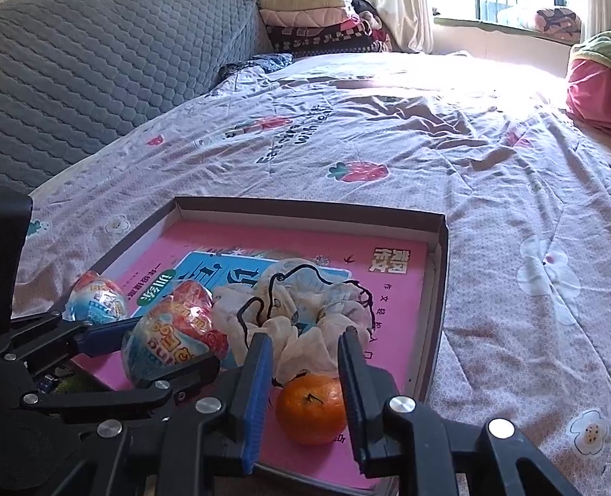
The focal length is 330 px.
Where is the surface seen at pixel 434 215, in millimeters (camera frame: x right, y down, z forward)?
(109, -28, 263)

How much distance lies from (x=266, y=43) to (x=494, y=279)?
184.5 cm

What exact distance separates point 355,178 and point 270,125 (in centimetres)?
26.6

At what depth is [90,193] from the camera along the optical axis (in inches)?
19.04

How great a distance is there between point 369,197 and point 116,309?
0.914ft

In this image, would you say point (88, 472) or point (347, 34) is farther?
point (347, 34)

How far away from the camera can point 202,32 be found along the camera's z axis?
1.110 m

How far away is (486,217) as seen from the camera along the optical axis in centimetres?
29.9

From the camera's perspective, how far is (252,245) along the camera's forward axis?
1.036 feet

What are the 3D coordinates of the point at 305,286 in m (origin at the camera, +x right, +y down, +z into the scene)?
(0.000, 0.022, 0.187)

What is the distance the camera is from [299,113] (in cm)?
62.0

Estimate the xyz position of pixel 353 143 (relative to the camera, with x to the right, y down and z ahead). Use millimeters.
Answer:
(72, -157, 474)

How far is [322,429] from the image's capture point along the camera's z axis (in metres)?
0.140

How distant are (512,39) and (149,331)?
115.43 inches

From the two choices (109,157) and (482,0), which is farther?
(482,0)

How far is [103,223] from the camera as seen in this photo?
0.385 m

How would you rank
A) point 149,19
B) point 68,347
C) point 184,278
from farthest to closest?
point 149,19, point 184,278, point 68,347

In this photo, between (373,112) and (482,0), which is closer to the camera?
(373,112)

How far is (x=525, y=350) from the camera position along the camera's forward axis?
0.582 ft

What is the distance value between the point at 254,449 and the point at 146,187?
0.469 m

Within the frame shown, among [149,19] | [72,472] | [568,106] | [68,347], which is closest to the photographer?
[72,472]

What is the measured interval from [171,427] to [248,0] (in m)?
1.940

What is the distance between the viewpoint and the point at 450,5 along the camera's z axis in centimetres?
226.0
